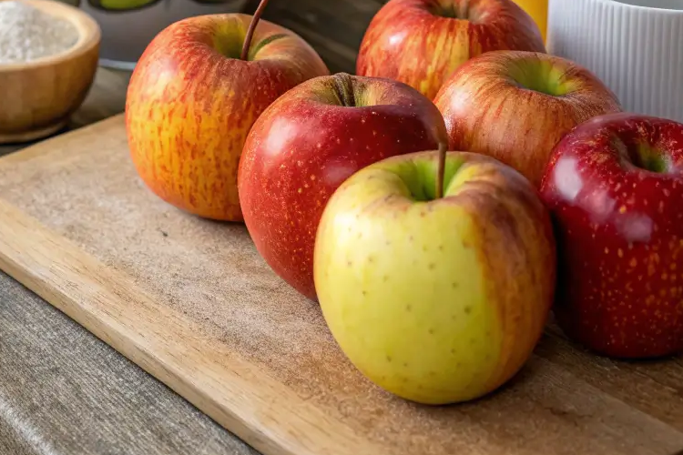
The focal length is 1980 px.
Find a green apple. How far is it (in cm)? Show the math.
Pixel: (434, 274)
Endpoints: (418, 153), (455, 400)
Size in the image = √((455 − 418)² + (400 − 153)²) = 250 px
Physical size ≈ 8.3 cm
Depth = focal length × physical size / size in the image = 1980 × 8.3 / 250 = 65.7 cm
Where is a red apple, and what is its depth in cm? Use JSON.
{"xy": [209, 104], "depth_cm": 74.3}
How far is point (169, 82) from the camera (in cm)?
75.1
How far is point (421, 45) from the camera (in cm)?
77.5
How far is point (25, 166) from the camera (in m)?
0.811
